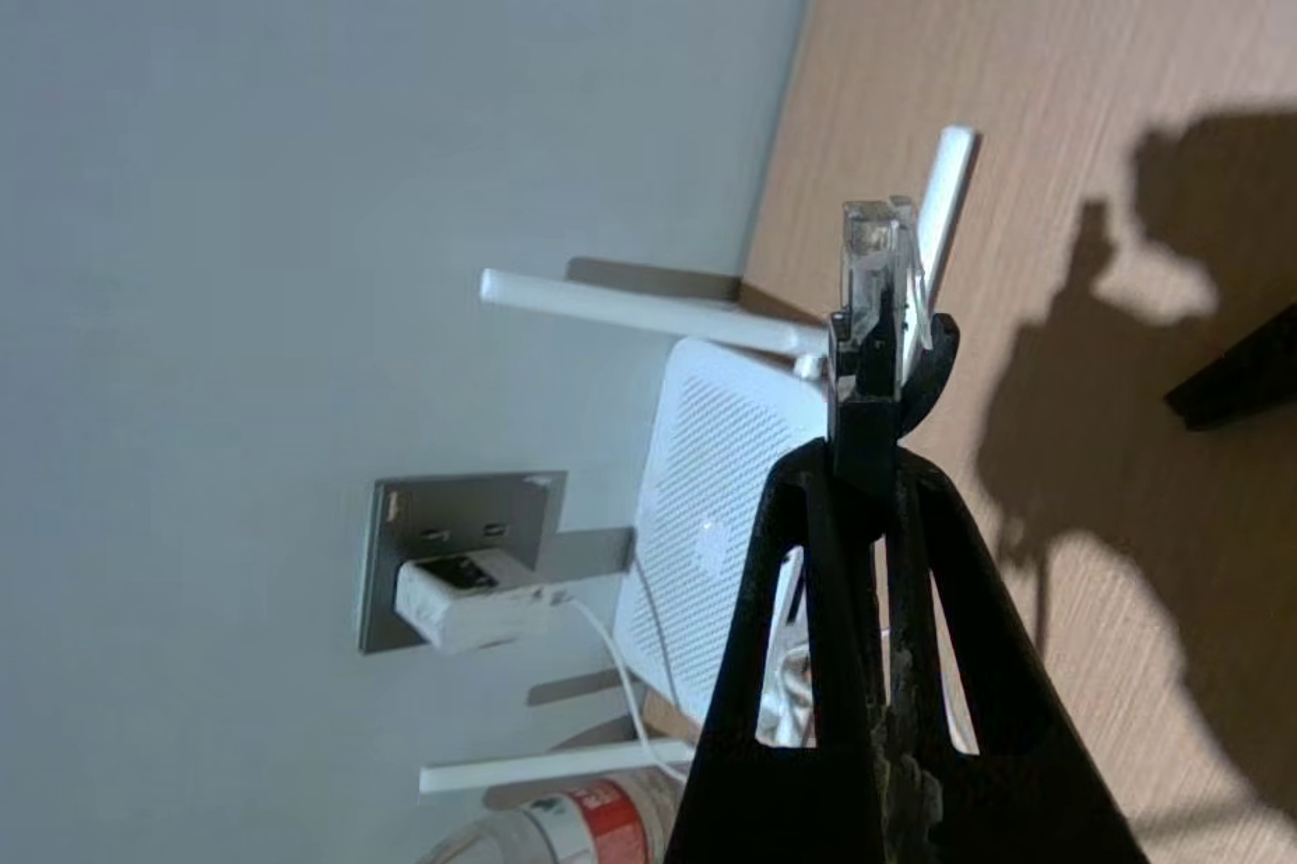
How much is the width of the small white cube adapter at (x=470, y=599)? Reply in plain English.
The real-world width of the small white cube adapter at (x=470, y=599) is close to 48 mm.
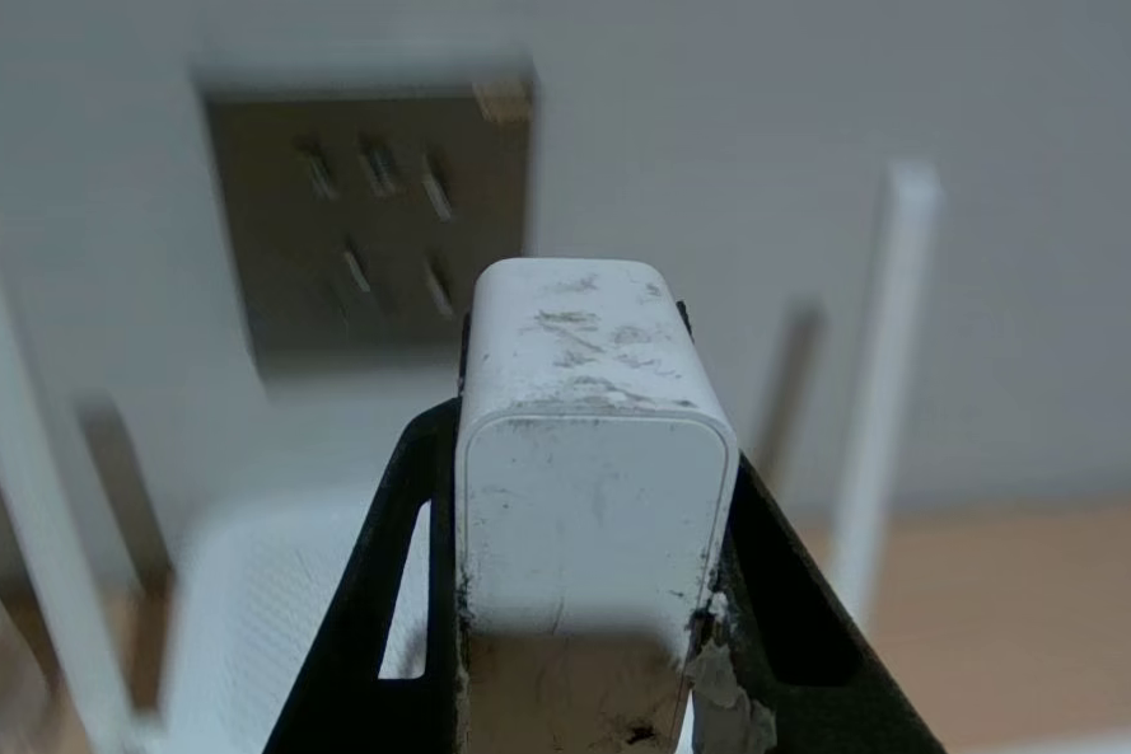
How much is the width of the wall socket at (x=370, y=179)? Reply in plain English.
The real-world width of the wall socket at (x=370, y=179) is close to 87 mm.
